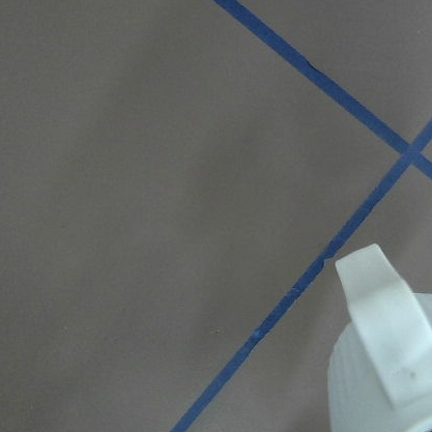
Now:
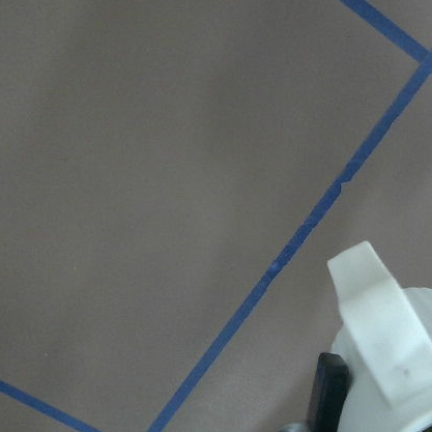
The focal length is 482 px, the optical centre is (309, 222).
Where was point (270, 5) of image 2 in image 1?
[266, 97]
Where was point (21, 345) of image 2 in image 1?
[8, 397]
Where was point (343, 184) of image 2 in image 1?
[326, 260]
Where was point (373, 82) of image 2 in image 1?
[357, 169]
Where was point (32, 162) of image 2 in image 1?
[34, 226]
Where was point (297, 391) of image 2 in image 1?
out of view
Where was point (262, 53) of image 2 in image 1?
[256, 139]
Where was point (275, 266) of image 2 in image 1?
[257, 333]
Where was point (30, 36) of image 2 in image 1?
[41, 113]
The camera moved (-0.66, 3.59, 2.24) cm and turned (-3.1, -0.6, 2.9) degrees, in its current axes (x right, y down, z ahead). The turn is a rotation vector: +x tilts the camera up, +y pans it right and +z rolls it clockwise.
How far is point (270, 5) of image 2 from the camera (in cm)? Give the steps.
In image 1: (266, 97)
Lens distortion: small
Corrected for the turn = (266, 97) rotated by (3.1, 0.6, -2.9) degrees = (263, 71)
Parallax in y = 71 - 5 = 66 px
Pixels from centre = 71 - 222 = -151 px
Depth = (focal length × move down - pixels from centre × move ahead) / parallax = (482 × 3.59 - (-151) × 2.24) / 66 = (1730.38 - (-338.24)) / 66 = 2068.62 / 66 = 31.3 cm
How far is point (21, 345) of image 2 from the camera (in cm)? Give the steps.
In image 1: (8, 397)
Lens distortion: small
Corrected for the turn = (8, 397) rotated by (3.1, 0.6, -2.9) degrees = (29, 381)
Parallax in y = 381 - 345 = 36 px
Pixels from centre = 381 - 222 = 159 px
Depth = (focal length × move down - pixels from centre × move ahead) / parallax = (482 × 3.59 - 159 × 2.24) / 36 = (1730.38 - 356.16) / 36 = 1374.22 / 36 = 38.2 cm
